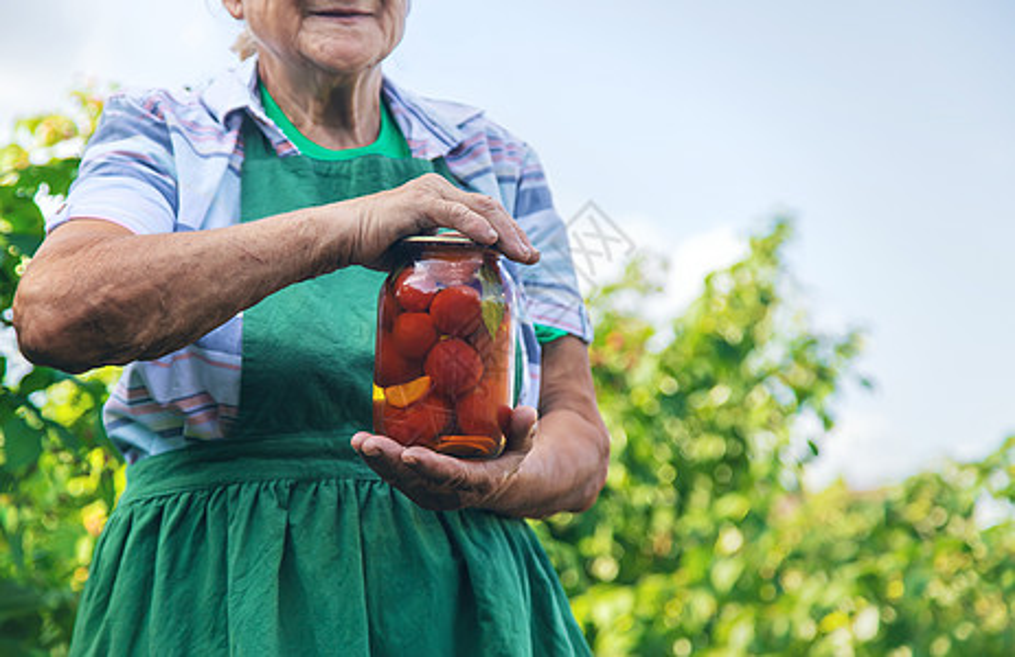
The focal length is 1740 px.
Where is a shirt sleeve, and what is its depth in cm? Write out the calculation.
Location: (553, 259)
Endpoints: (527, 152), (564, 331)
Size in pixels = sqrt((564 - 527)^2 + (331 - 152)^2) = 183 px
Physical size: about 16.9 cm
Depth = focal length * physical size / size in pixels = 1740 * 16.9 / 183 = 160.7 cm
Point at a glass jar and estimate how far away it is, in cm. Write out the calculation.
Location: (446, 349)
Endpoints: (443, 235), (446, 452)
Size in pixels = sqrt((446 - 443)^2 + (452 - 235)^2) = 217 px
Physical size: about 16.1 cm
Depth = focal length * physical size / size in pixels = 1740 * 16.1 / 217 = 129.1 cm
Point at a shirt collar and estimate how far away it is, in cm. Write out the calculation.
Location: (402, 104)
Endpoints: (204, 90), (465, 130)
Size in pixels = sqrt((465 - 204)^2 + (130 - 90)^2) = 264 px
Physical size: about 23.9 cm
Depth = focal length * physical size / size in pixels = 1740 * 23.9 / 264 = 157.5 cm
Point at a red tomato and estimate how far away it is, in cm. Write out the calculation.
Location: (417, 421)
Endpoints: (384, 430), (450, 412)
Size in pixels = sqrt((450 - 384)^2 + (430 - 412)^2) = 68 px
Physical size: about 5.0 cm
Depth = focal length * physical size / size in pixels = 1740 * 5.0 / 68 = 127.9 cm
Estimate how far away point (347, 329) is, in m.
1.423
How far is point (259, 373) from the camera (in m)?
1.392
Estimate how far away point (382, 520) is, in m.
1.413
